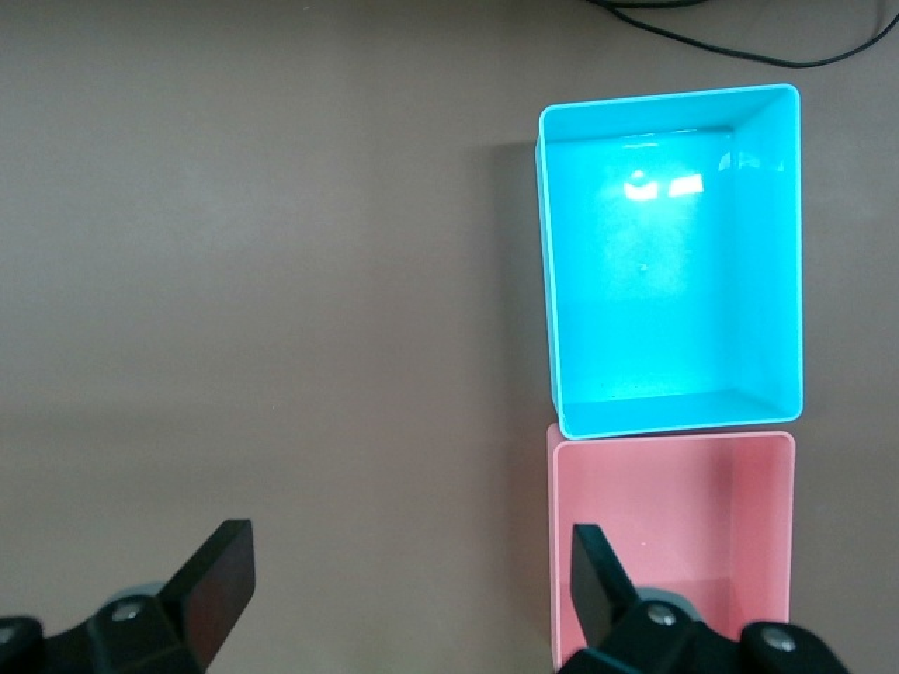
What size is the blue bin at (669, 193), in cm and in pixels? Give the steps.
True size ~ 32.1 cm
Edge pixels: (665, 96), (687, 428)
Size in pixels = sqrt((687 - 665)**2 + (428 - 96)**2) = 333 px
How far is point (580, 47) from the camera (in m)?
0.587
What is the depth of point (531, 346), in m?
0.625
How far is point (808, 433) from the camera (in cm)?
63.0
